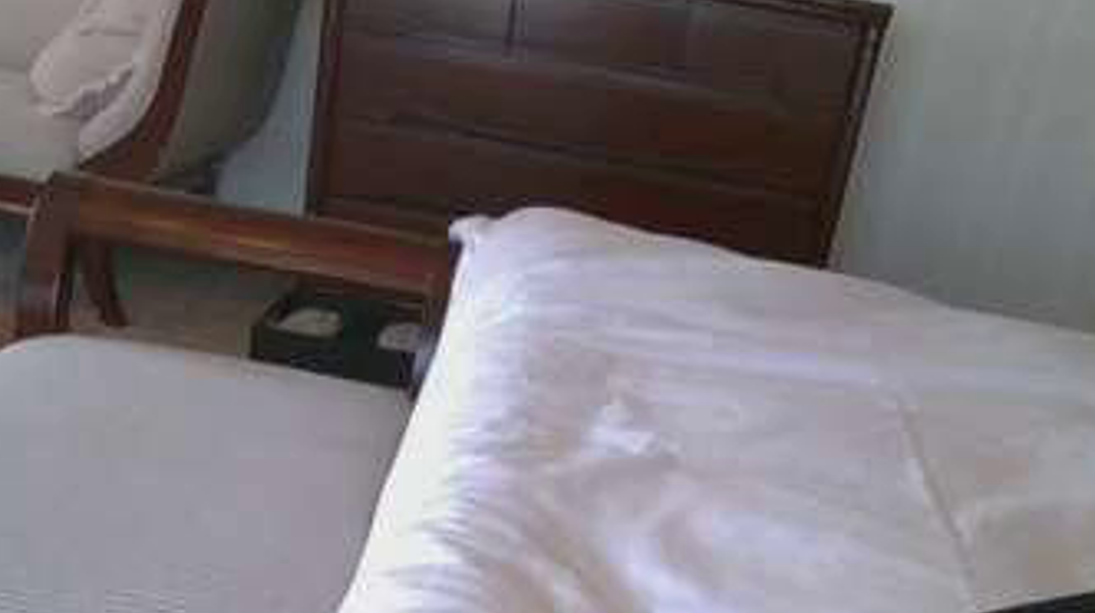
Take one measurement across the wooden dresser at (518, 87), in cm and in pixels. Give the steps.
Actual size ~ 114.9 cm
Edge pixels: (323, 64), (857, 127)
Size in the image = sqrt((857 - 323)**2 + (127 - 64)**2) = 538 px
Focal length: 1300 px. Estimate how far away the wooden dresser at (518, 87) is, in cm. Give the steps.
Depth = focal length * actual size / size in the image = 1300 * 114.9 / 538 = 277.6 cm
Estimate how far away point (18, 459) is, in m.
1.100
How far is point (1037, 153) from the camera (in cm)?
318.3
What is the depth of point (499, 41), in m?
2.748
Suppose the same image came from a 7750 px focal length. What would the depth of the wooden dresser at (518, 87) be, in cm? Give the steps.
Depth = focal length * actual size / size in the image = 7750 * 114.9 / 538 = 1655.2 cm
